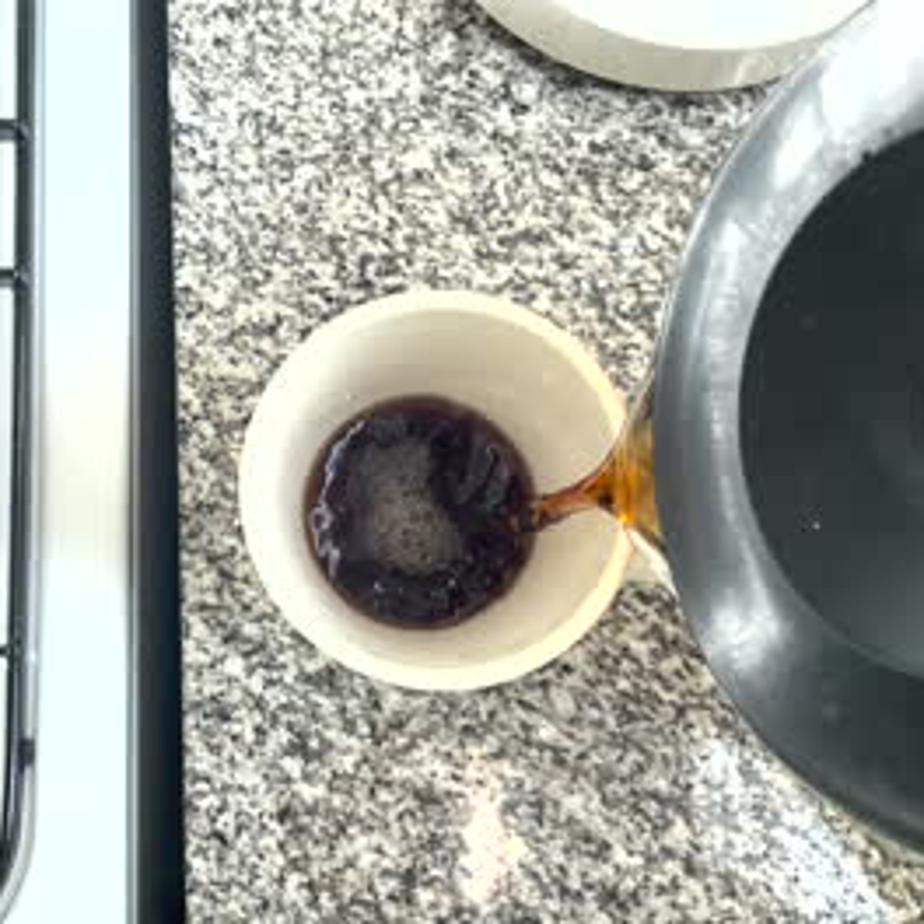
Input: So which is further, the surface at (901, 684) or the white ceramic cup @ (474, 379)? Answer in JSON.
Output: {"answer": "white ceramic cup @ (474, 379)"}
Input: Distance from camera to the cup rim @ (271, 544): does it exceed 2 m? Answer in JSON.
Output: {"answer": false}
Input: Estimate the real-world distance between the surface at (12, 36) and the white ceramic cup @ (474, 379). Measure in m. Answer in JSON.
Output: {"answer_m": 0.154}
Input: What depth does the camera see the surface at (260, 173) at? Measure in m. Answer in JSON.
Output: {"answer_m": 0.733}
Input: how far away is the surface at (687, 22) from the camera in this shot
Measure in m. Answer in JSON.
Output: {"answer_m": 0.713}
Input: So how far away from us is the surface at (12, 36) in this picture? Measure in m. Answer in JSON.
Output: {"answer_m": 0.749}
